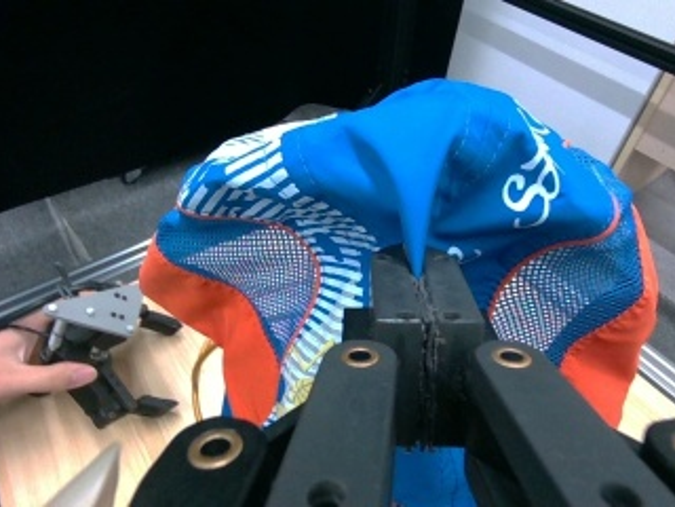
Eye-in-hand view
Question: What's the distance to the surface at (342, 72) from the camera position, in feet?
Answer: about 5.9 ft

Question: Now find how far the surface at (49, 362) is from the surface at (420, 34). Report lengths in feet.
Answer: about 4.7 ft

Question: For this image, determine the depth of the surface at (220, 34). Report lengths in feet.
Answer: about 4.6 ft

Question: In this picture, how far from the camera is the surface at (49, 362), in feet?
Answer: about 1.4 ft

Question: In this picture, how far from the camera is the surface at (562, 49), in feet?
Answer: about 4.3 ft

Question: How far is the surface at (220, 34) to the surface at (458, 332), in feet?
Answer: about 5.0 ft

